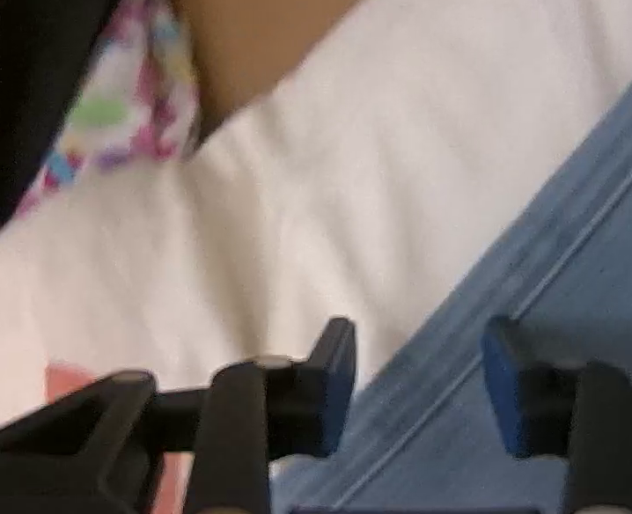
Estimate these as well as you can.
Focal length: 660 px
Q: Assess if the point at 259,221 is at a larger distance from the camera than the point at 171,127.
a: Yes
b: No
A: b: No
Q: What's farther from the viewpoint: the point at 585,418 or the point at 26,27?
a: the point at 585,418
b: the point at 26,27
A: b: the point at 26,27
Q: Tell me if the point at 250,436 is farther away than the point at 55,11.
a: No
b: Yes
A: a: No
